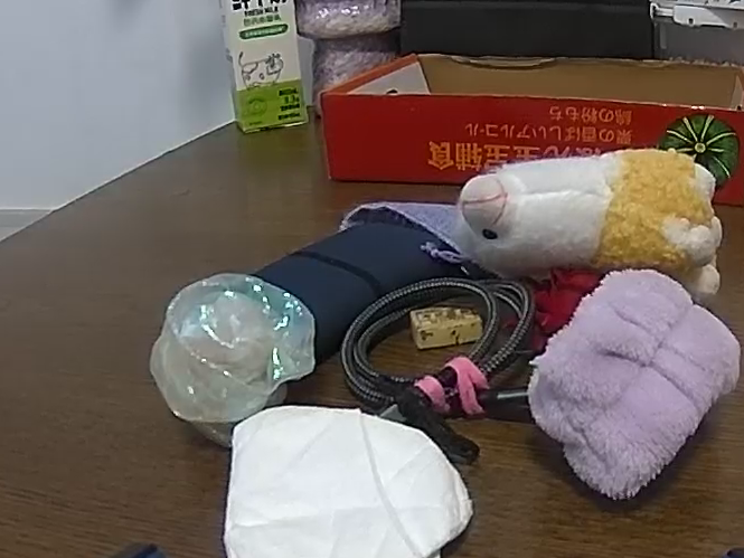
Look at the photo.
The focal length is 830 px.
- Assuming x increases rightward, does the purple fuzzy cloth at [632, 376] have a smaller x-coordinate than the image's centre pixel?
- no
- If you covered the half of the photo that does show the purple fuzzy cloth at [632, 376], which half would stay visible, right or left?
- left
